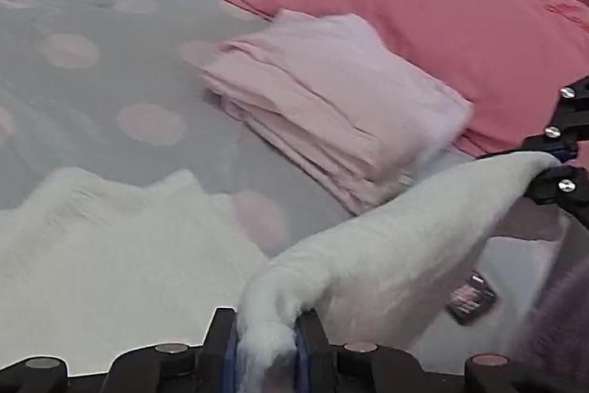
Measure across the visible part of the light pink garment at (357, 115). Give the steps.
Physical size ≈ 24.1 cm
Edges: (255, 33), (420, 165)
Size in the image = sqrt((420 - 255)^2 + (165 - 33)^2) = 211 px
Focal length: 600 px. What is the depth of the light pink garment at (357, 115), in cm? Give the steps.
Distance from the camera = focal length * physical size / size in the image = 600 * 24.1 / 211 = 68.5 cm
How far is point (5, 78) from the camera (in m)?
0.570
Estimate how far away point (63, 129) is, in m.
0.549
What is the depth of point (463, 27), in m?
0.849
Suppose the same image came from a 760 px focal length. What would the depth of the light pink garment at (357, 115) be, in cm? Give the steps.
Distance from the camera = focal length * physical size / size in the image = 760 * 24.1 / 211 = 86.8 cm
